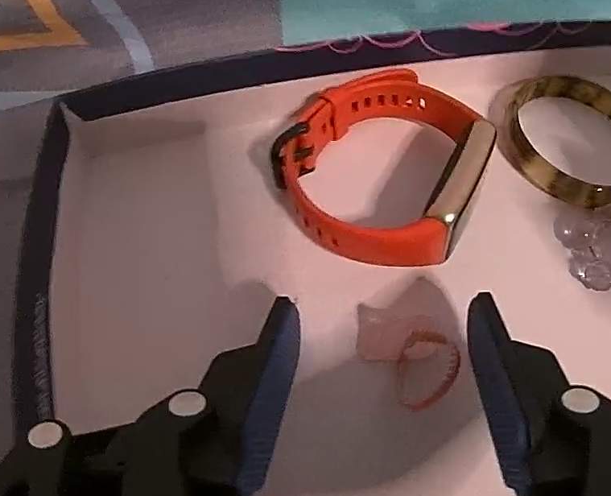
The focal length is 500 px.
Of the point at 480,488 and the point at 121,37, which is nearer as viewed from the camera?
the point at 480,488

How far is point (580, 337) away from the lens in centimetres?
12.9

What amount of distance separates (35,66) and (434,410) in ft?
0.763

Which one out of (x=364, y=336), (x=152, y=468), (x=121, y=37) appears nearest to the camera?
(x=152, y=468)

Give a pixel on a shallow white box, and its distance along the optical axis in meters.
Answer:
(135, 227), 0.156 meters

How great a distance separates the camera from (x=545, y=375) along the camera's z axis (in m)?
0.083

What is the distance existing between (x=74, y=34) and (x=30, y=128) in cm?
5.7

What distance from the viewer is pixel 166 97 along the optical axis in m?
0.160

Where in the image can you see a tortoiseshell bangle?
(580, 146)

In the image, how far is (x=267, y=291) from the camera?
14.3 centimetres

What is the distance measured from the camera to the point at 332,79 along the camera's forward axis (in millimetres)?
164

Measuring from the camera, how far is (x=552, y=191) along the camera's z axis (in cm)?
15.1

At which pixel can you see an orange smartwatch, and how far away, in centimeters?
(377, 179), 16.0 centimeters

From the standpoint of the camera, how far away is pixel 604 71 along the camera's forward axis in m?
0.177

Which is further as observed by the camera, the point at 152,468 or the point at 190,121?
the point at 190,121

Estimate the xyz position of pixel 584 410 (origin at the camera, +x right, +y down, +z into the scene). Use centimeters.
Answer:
(4.6, 2.9, 7.1)

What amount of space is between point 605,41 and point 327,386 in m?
0.176

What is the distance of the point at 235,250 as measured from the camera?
0.150 meters

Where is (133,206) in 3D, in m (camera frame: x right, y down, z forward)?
(-0.058, -0.012, 0.159)

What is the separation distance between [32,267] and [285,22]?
0.525 feet
